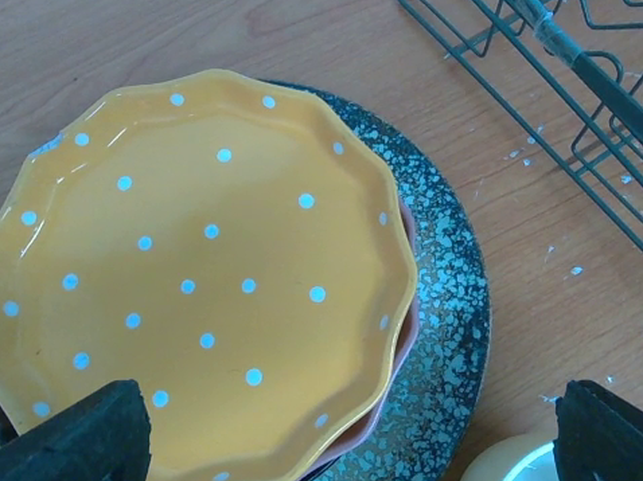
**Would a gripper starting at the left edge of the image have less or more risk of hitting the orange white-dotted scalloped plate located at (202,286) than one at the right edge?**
More.

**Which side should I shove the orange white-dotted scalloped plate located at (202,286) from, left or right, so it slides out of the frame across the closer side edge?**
Right.

